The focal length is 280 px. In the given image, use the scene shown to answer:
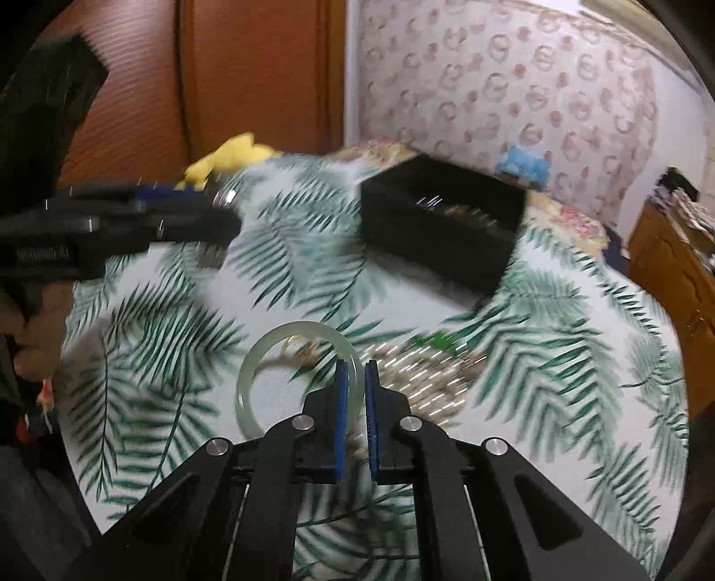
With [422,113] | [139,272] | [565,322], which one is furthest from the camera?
[422,113]

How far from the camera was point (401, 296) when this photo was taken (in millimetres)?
198

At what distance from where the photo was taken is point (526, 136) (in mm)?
1377

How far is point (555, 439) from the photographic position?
0.12m

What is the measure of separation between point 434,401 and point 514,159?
2026 millimetres

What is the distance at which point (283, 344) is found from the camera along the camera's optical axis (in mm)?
168

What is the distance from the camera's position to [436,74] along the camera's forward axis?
4.619ft

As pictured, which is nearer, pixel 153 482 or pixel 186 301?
pixel 153 482

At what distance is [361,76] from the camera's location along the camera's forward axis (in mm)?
1692

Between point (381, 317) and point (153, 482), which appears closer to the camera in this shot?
point (153, 482)

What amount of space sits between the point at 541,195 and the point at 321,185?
49.51 inches

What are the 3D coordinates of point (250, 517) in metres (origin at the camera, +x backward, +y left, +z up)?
(-0.043, 0.023, -0.047)

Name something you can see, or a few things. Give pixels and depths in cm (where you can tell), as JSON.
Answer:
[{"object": "green pendant", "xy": [438, 342], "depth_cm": 16.2}, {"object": "pale green jade bangle", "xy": [250, 371]}, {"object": "small gold ring", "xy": [309, 349]}]

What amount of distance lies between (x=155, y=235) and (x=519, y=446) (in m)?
0.20

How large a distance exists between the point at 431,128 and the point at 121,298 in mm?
2165

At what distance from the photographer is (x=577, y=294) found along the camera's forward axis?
20.1 centimetres

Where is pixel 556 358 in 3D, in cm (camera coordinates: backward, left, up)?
(-15.7, -14.3, -4.1)

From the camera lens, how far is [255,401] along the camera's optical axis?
0.14 metres
